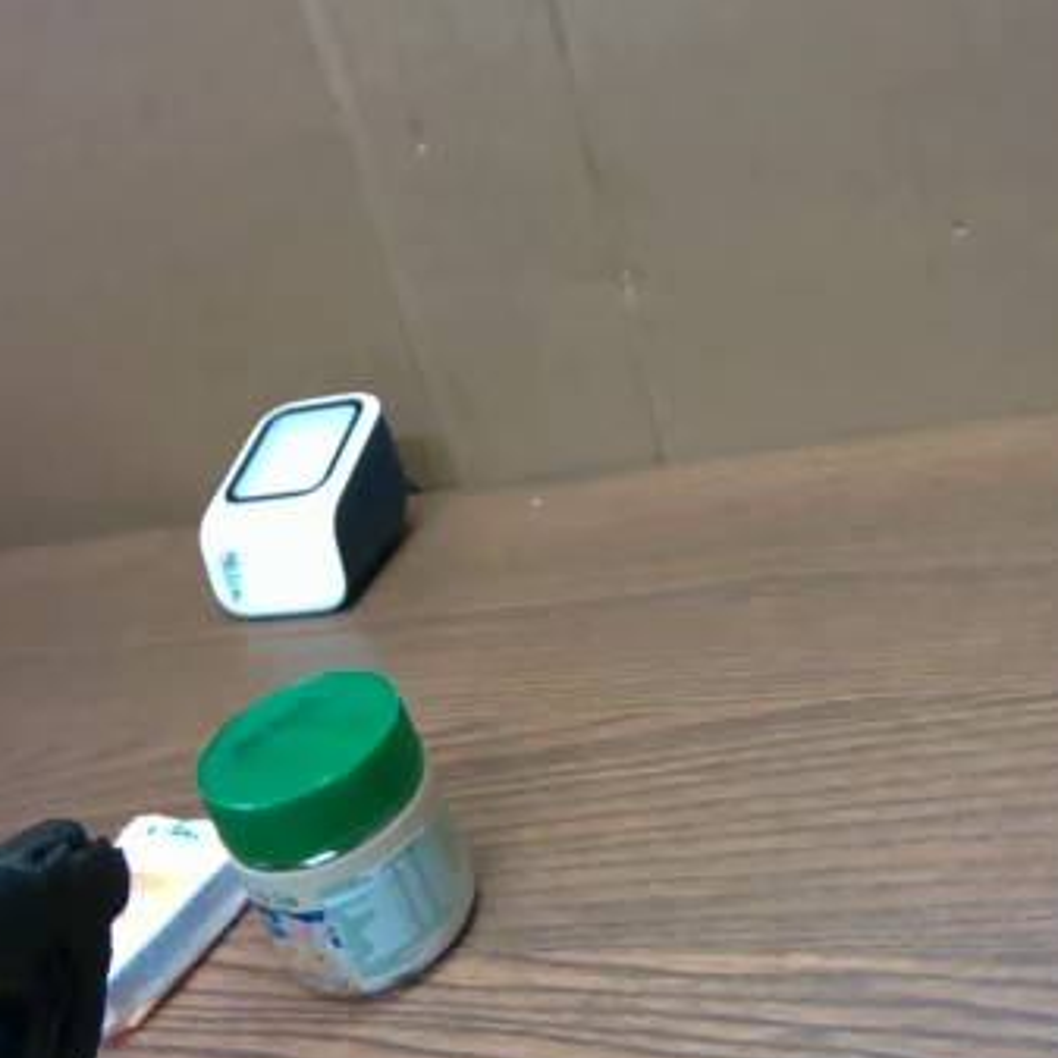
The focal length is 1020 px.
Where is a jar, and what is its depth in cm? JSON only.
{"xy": [318, 786], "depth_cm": 29.2}
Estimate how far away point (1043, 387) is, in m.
0.59
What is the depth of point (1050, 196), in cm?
54.4
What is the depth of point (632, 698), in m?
0.44
